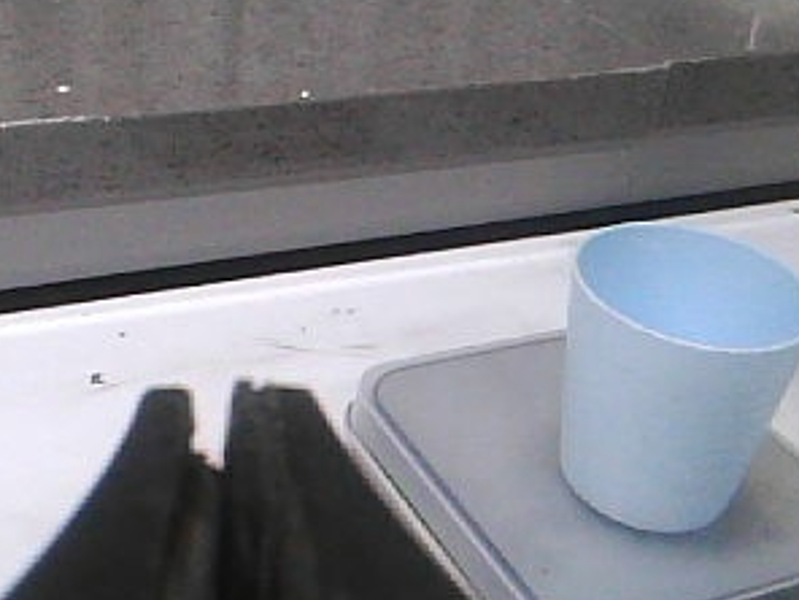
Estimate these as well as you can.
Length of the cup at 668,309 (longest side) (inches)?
4.0
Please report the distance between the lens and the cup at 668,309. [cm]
45.3
